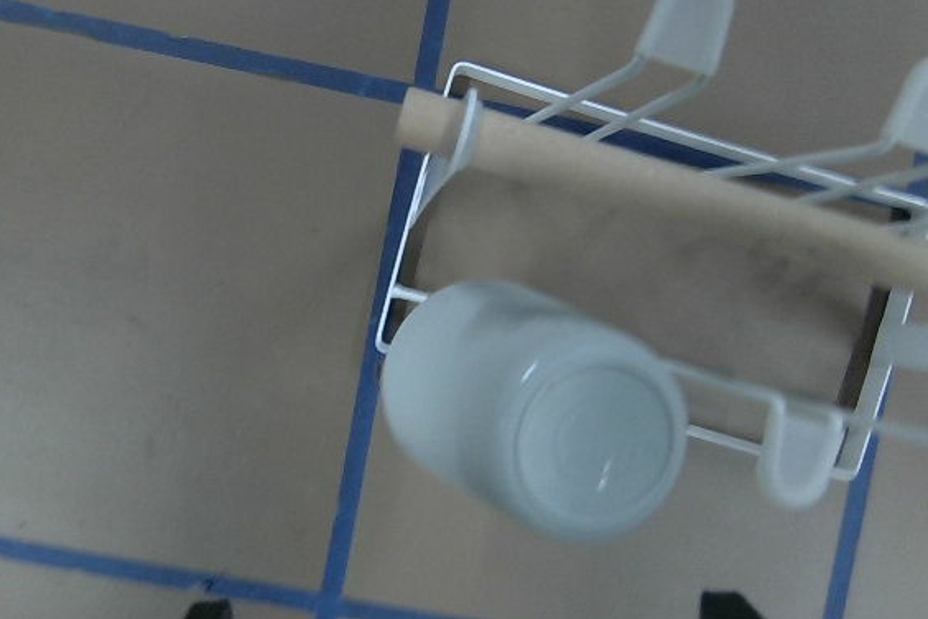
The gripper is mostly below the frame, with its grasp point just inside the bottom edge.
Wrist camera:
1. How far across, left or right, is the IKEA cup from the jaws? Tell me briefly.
2.2cm right.
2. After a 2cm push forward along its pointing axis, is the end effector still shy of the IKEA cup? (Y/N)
Y
